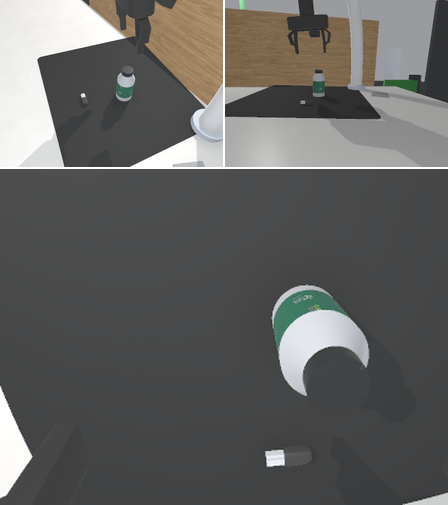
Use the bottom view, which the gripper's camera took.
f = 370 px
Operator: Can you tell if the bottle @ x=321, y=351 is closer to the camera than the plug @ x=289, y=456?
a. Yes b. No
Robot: a. Yes
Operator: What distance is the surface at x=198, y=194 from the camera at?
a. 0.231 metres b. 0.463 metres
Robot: a. 0.231 metres
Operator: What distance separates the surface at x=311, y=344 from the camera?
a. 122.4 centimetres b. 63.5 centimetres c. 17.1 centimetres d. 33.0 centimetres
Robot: c. 17.1 centimetres
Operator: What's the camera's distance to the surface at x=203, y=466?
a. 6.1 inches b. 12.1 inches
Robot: b. 12.1 inches
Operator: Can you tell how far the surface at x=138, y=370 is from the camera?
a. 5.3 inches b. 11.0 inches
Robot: b. 11.0 inches
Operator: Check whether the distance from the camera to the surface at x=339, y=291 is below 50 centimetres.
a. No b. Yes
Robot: b. Yes
